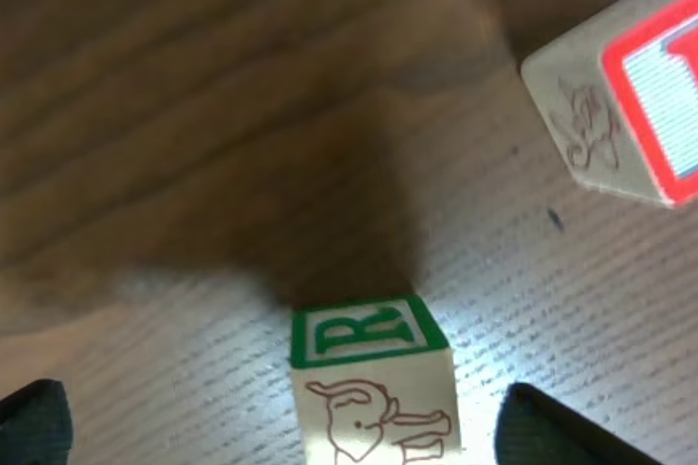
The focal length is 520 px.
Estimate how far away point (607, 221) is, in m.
0.117
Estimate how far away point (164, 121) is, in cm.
11.5
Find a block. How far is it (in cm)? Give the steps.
Position in the image: (369, 359)
Edge pixels: (298, 411), (455, 394)
Size in pixels = √((455 − 298)² + (411 − 394)²) = 158 px
Real size ≈ 2.8 cm
Distance from the camera = focal length × real size ÷ size in pixels = 520 × 2.8 ÷ 158 = 9.2 cm
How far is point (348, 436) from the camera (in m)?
0.096
